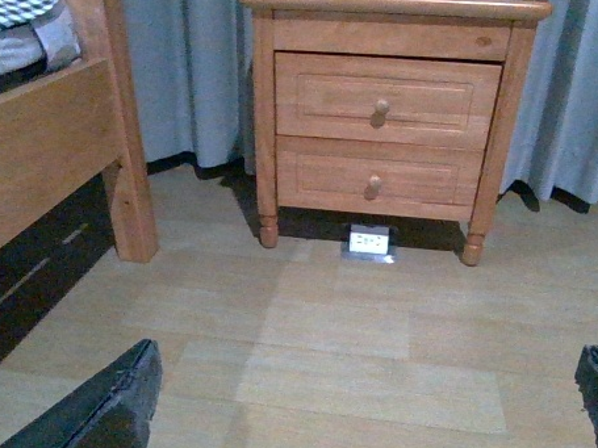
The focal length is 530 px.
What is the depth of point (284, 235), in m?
1.176
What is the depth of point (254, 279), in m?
1.031
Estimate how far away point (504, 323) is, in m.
0.918
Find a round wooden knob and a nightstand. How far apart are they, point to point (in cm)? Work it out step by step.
Round wooden knob: at (375, 183), depth ≈ 94.6 cm
Nightstand: at (389, 84), depth ≈ 86.5 cm
Difference across the image ≈ 15.3 cm
Depth difference = 94.6 - 86.5 = 8.1 cm
Total distance = √(difference across the image² + depth difference²) = √(15.3² + 8.1²) = 17.3 cm
